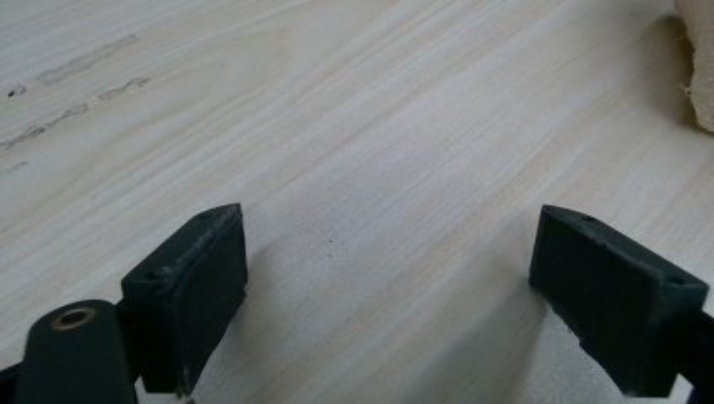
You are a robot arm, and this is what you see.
Q: Which of the spot at pixel x=536, y=44 and the spot at pixel x=647, y=334 is at the greater distance from the camera?
A: spot at pixel x=536, y=44
Q: Pick the nearer of the spot at pixel x=330, y=364 and the spot at pixel x=369, y=61.
A: spot at pixel x=330, y=364
Q: Please tell me whether the spot at pixel x=502, y=120 or the spot at pixel x=128, y=325 is farther from the camera.
A: spot at pixel x=502, y=120
Q: What depth would a depth sensor at the camera report for the spot at pixel x=34, y=219 (mm)?
A: 112
Q: Distance from the spot at pixel x=536, y=44 to the spot at pixel x=369, y=61 (mm)?
A: 70
